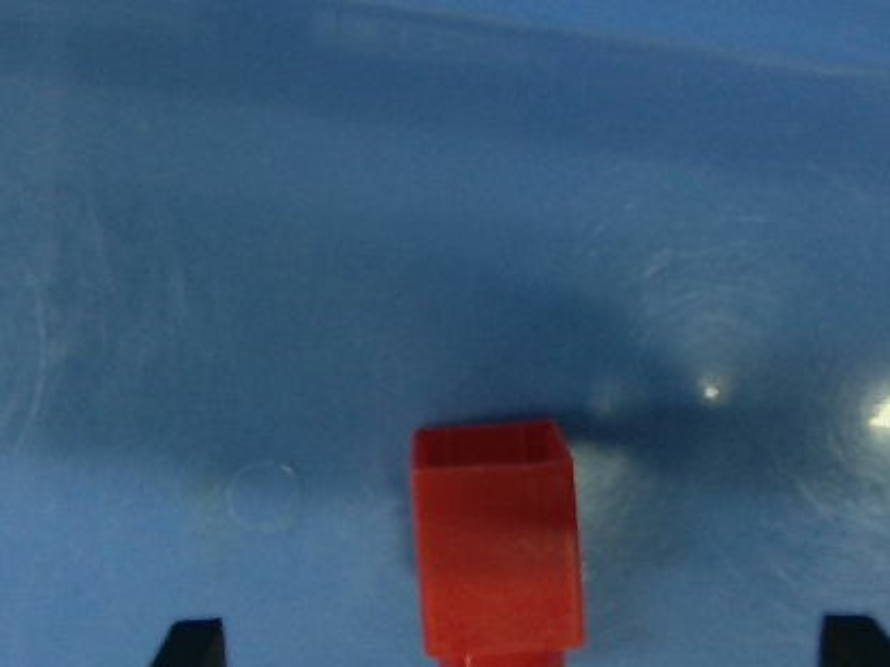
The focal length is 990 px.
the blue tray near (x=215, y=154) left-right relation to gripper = left
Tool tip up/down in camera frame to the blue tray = up
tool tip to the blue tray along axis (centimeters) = 6
